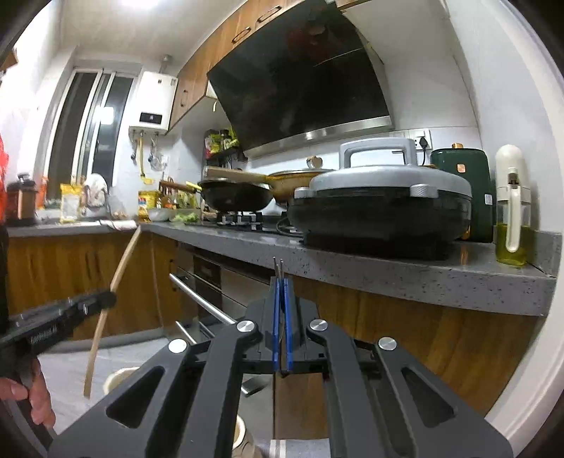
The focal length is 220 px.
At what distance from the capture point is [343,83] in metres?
0.671

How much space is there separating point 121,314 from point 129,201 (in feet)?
2.822

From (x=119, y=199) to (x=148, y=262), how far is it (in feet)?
2.108

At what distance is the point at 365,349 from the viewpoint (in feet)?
0.236

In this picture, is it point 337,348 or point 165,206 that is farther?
point 165,206

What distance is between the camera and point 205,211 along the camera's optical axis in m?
1.466

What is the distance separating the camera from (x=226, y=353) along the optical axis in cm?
6.5

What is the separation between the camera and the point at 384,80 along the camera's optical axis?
25.43 inches

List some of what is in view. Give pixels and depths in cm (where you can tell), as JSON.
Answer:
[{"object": "oil bottle", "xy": [510, 218]}, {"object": "holder", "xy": [117, 377]}, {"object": "lidded electric pan", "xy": [381, 208], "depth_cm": 20.3}, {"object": "metal fork", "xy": [278, 268]}]

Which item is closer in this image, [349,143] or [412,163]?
[412,163]

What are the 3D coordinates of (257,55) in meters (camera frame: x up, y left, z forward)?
(0.823, 0.104, 0.767)

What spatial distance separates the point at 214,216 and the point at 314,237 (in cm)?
112.2

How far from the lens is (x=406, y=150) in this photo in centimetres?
26.7

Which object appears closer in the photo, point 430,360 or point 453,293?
point 453,293

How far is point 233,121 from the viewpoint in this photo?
3.737ft

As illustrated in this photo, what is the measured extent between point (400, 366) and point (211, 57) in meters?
1.542

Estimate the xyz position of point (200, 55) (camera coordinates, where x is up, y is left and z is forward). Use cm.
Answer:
(129.4, 58.4, 112.2)

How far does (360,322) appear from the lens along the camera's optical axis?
0.905ft
